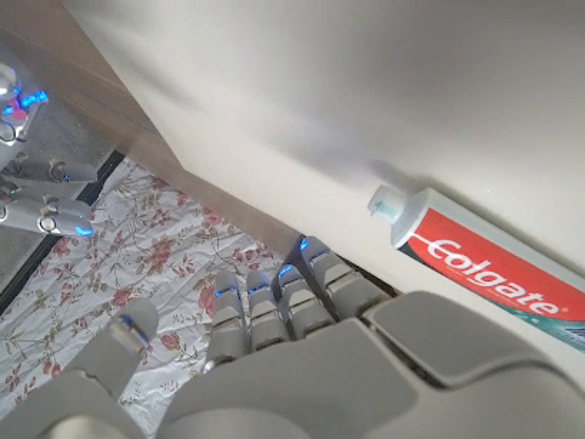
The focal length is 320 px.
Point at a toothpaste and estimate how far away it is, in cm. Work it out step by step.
Location: (525, 292)
Edges: (526, 321), (560, 264)
Span in pixels = √((560 − 526)² + (321 − 264)²) = 66 px
Physical span ≈ 3.5 cm
Distance from the camera = focal length × physical span / span in pixels = 320 × 3.5 / 66 = 17.0 cm
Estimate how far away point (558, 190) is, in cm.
14.2
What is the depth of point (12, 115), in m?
0.171
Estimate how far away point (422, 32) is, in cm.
12.4
